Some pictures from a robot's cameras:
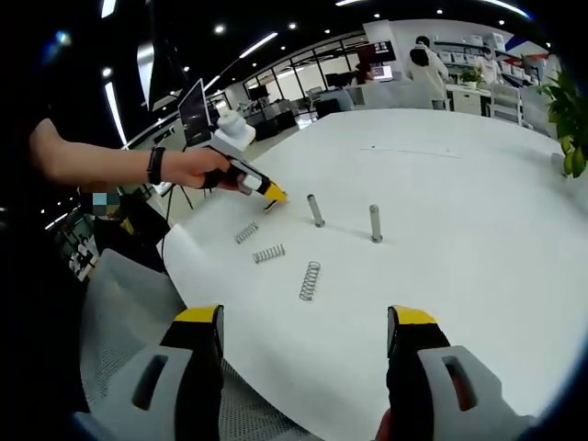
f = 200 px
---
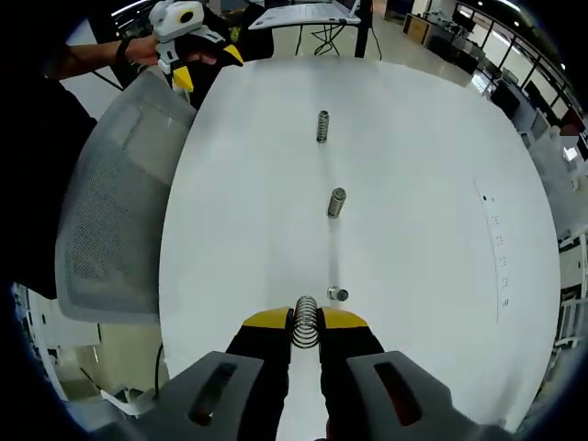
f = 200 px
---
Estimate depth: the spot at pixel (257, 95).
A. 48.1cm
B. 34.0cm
B
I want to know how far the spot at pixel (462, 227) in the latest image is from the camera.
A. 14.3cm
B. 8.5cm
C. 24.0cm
C
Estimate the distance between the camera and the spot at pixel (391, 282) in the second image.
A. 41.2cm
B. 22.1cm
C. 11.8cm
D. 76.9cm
B
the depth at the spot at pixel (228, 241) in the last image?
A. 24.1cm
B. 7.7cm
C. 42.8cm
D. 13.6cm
A
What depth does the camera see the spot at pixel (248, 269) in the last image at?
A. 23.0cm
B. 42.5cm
A
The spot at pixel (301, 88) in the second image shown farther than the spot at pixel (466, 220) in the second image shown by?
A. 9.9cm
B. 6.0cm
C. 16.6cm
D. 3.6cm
A
